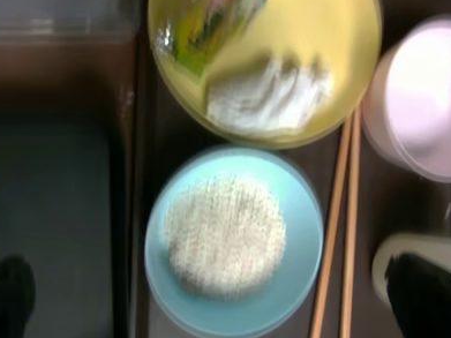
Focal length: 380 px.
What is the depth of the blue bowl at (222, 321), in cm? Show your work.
True size ≈ 12.2 cm
Edge pixels: (149, 224), (317, 266)
Size in the image = √((317 - 149)² + (266 - 224)²) = 173 px
Depth = focal length × true size / size in the image = 380 × 12.2 / 173 = 26.8 cm
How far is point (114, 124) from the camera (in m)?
0.270
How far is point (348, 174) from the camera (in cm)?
31.3
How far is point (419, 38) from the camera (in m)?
0.286
